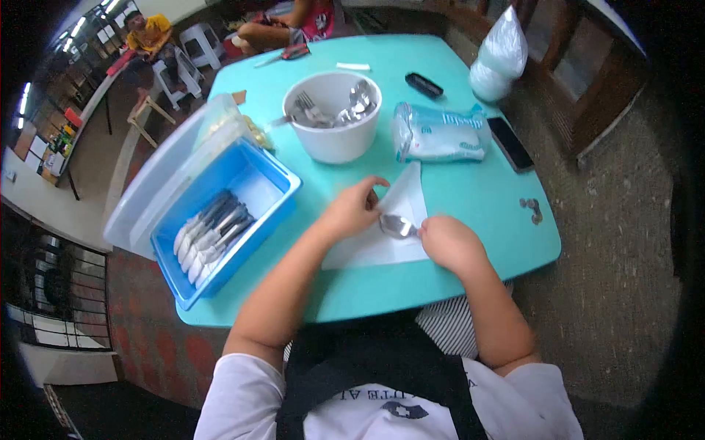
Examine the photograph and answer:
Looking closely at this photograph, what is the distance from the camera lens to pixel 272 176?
1.449 ft

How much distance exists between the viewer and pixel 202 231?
15.74 inches

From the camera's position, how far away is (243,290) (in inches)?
15.83

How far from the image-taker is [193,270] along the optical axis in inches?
13.26

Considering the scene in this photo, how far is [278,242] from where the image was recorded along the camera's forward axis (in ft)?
1.416

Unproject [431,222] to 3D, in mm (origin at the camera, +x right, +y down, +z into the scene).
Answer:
(125, -6, 313)

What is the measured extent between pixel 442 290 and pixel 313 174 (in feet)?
1.102

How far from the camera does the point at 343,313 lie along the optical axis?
35.0 centimetres

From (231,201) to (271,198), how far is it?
0.090 metres

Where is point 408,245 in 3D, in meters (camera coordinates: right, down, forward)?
(0.108, 0.032, 0.373)

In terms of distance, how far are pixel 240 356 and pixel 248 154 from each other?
38.2cm

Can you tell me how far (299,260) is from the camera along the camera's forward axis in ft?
1.000

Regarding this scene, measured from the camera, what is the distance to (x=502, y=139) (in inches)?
16.89

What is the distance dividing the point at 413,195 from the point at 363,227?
14.3 cm

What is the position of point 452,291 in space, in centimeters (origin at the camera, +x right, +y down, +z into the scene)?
(19.0, 11.5, 35.5)

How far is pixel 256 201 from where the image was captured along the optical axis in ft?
1.440

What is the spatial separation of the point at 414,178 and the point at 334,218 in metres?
0.192

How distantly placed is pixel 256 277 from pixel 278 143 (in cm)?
30.3
